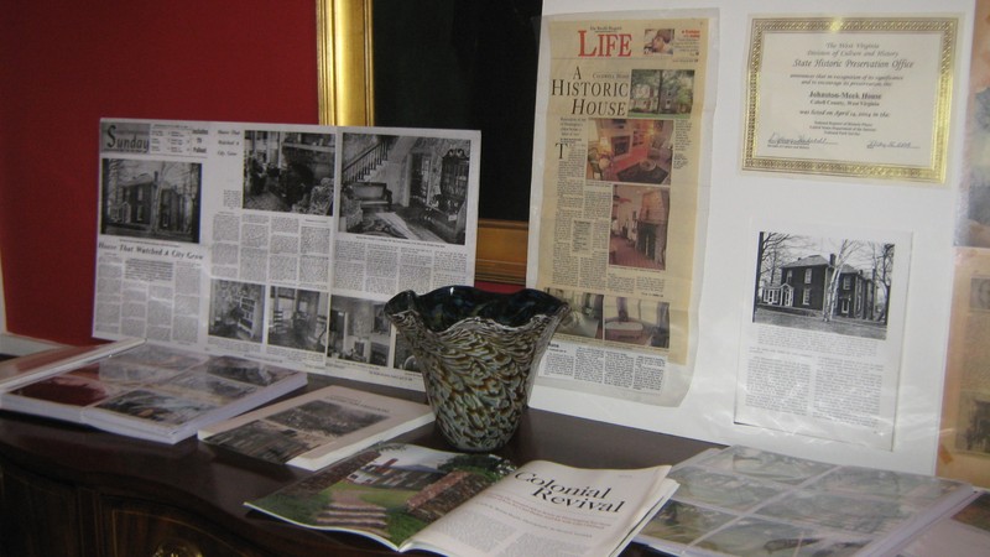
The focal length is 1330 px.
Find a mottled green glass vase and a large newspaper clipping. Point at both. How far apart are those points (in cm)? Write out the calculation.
Mottled green glass vase: at (477, 355), depth ≈ 169.0 cm
Large newspaper clipping: at (620, 199), depth ≈ 183.0 cm
Difference across the image ≈ 28.4 cm
Depth difference = 183.0 - 169.0 = 14.0 cm
Total distance = √(difference across the image² + depth difference²) = √(28.4² + 14.0²) = 31.7 cm
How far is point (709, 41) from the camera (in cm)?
175.8
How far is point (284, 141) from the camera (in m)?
2.093
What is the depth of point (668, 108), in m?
1.789
